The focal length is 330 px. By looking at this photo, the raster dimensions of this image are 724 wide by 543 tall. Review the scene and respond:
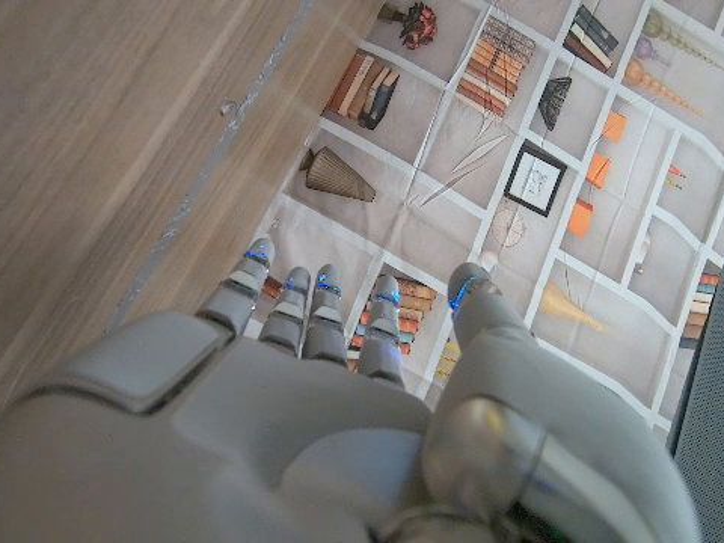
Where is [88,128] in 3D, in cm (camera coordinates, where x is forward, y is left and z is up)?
(15.3, 12.8, 6.1)

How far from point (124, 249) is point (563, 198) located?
71.1cm

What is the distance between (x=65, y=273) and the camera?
0.18m

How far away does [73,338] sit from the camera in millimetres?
212

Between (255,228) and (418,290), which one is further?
(418,290)

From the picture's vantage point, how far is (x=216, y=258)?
0.42m

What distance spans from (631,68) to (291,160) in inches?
28.35

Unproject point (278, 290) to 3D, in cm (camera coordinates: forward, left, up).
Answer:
(54.4, 13.9, -2.9)

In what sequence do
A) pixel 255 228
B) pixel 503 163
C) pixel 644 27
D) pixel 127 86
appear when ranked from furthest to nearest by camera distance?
pixel 644 27 > pixel 503 163 > pixel 255 228 > pixel 127 86

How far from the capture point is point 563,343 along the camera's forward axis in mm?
637

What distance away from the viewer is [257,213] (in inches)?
19.55

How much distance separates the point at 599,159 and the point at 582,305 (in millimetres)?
270

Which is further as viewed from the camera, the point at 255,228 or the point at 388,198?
the point at 388,198

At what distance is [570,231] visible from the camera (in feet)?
2.17

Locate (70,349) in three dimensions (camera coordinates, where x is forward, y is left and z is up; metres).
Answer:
(0.213, 0.195, -0.048)

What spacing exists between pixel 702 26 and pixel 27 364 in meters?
1.21

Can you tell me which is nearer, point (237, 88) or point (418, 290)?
point (237, 88)

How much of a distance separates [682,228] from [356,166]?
0.67m

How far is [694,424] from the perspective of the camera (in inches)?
49.80

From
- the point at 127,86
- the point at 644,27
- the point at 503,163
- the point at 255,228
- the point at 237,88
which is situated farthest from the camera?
the point at 644,27

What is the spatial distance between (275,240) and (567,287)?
0.55 metres

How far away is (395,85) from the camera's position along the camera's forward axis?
631mm

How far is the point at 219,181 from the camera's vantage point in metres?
0.32
